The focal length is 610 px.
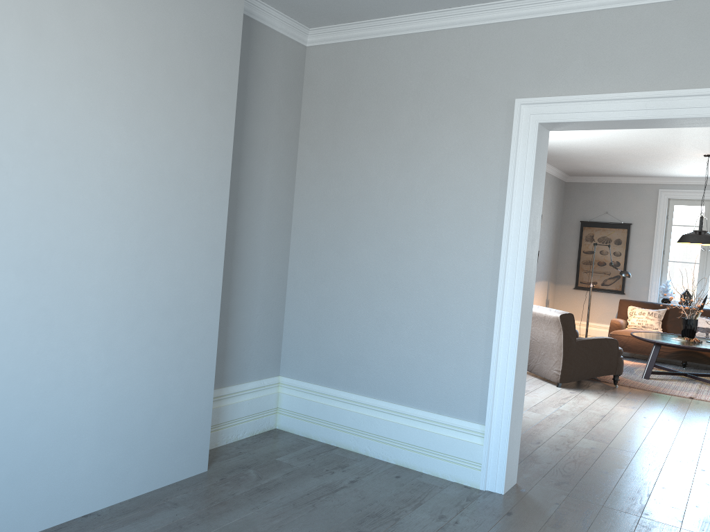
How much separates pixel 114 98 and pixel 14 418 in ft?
4.62

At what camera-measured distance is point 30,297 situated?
8.12 feet

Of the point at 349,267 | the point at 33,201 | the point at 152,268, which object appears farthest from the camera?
the point at 349,267

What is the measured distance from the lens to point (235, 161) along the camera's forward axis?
3.77 metres

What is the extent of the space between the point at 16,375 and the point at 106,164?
3.13 feet

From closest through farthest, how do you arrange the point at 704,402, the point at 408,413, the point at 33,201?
the point at 33,201
the point at 408,413
the point at 704,402

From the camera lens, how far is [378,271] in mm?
3901

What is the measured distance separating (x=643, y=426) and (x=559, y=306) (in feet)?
17.5

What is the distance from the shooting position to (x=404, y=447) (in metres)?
3.73

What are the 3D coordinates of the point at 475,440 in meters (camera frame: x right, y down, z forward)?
(0.69, 1.02, 3.50)

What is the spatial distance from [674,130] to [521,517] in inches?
185

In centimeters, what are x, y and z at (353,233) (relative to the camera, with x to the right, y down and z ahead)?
(-1, -18, 401)

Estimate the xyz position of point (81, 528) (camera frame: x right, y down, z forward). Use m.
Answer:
(-1.18, 1.15, 2.65)

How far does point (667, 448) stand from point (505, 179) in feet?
8.59

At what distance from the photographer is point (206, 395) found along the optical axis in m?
3.35

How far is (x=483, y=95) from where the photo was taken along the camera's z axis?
11.6ft

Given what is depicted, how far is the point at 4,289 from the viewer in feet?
7.82

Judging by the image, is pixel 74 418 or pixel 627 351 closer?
pixel 74 418

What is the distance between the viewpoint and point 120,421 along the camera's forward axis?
2894mm

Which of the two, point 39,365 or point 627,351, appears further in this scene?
point 627,351

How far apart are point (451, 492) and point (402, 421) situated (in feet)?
1.73

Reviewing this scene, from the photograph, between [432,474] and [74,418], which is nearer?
[74,418]

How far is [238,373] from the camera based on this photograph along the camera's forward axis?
13.0 feet
